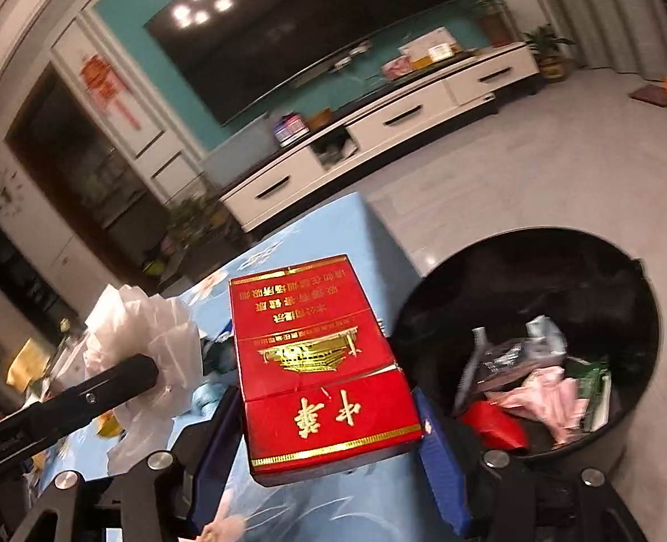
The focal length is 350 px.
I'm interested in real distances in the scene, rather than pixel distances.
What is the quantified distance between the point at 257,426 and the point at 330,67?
2.155 m

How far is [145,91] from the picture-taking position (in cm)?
183.4

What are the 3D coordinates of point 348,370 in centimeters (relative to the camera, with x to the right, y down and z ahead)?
(0.5, 3.3, 11.4)

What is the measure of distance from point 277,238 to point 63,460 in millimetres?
688

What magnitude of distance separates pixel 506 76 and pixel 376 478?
2.101 m

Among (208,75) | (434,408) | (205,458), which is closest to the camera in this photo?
(205,458)

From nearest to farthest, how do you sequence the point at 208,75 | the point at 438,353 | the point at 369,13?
the point at 438,353
the point at 369,13
the point at 208,75

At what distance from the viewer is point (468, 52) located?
159.2 centimetres

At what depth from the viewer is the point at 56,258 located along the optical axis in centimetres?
248.9

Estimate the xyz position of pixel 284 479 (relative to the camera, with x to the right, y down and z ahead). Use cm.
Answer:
(-1.6, 6.6, 9.5)

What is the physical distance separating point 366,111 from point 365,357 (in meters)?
1.857

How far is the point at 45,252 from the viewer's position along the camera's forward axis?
2.446 meters

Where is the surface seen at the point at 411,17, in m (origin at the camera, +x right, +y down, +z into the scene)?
(0.456, -1.528, 1.629)

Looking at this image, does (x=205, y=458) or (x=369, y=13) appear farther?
(x=369, y=13)

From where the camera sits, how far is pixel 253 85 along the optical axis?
6.099ft

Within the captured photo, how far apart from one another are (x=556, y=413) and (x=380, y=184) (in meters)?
1.631

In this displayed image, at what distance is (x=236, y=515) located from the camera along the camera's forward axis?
0.230m

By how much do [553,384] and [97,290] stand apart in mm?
3437

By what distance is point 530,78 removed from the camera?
162.5 centimetres

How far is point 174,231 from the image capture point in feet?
7.003

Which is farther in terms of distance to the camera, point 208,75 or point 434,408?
point 208,75

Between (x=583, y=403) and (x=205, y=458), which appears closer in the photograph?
(x=205, y=458)

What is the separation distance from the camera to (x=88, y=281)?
2651mm
